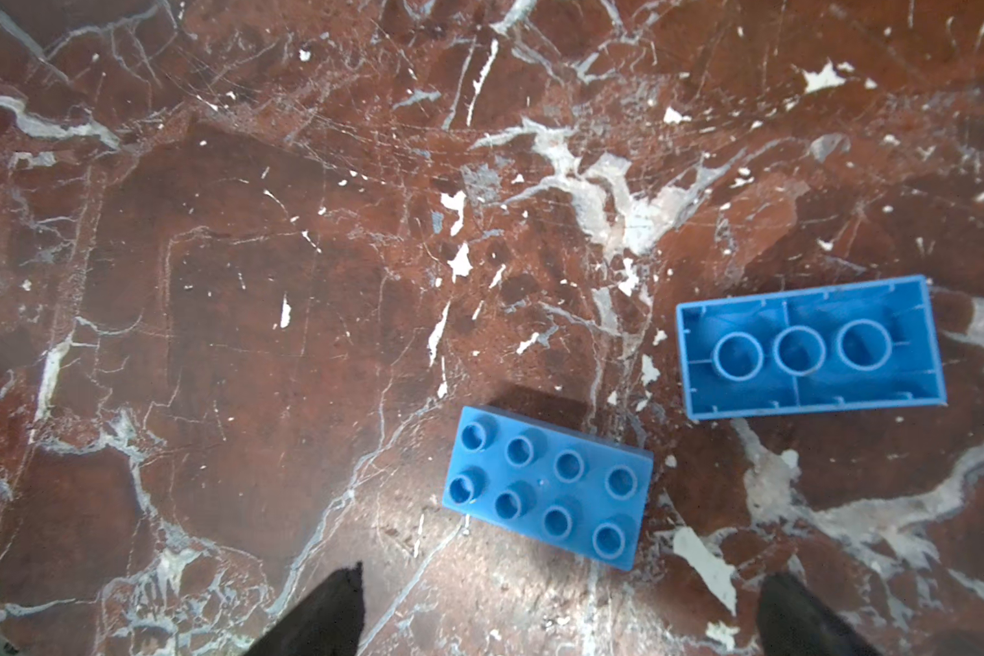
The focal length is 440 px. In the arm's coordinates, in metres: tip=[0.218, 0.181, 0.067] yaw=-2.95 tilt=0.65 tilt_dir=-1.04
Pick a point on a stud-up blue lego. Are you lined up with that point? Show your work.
Stud-up blue lego: at (548, 494)
Going straight down, the gripper lands at: (581, 538)
Offset right in the picture ≈ -0.010 m
Offset up in the picture ≈ 0.012 m
Picture right, in the arm's axes = (cos(yaw), sin(yaw)) = (cos(-2.95), sin(-2.95)) = (-0.982, -0.190)
Picture up, in the arm's axes = (-sin(yaw), cos(yaw)) = (0.190, -0.982)
Move = offset right · picture right + offset up · picture up = -0.010 · (-0.982, -0.190) + 0.012 · (0.190, -0.982) = (0.012, -0.010) m
Target = tip + move = (0.218, 0.181) + (0.012, -0.010) = (0.230, 0.171) m
Length of the move = √(0.012² + (-0.010)²) = 0.016 m
Lined up (within 0.02 m)? 0.016 < 0.02, so yes
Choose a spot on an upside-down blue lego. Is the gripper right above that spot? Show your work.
Upside-down blue lego: at (811, 346)
Going straight down, the gripper lands at: (581, 538)
Offset right in the picture ≈ 0.066 m
Offset up in the picture ≈ 0.052 m
Picture right, in the arm's axes = (cos(yaw), sin(yaw)) = (cos(-2.95), sin(-2.95)) = (-0.982, -0.190)
Picture up, in the arm's axes = (-sin(yaw), cos(yaw)) = (0.190, -0.982)
Move = offset right · picture right + offset up · picture up = 0.066 · (-0.982, -0.190) + 0.052 · (0.190, -0.982) = (-0.055, -0.064) m
Target = tip + move = (0.218, 0.181) + (-0.055, -0.064) = (0.163, 0.117) m
Length of the move = √((-0.055)² + (-0.064)²) = 0.084 m
Lined up (within 0.02 m)? 0.084 ≥ 0.02, so no
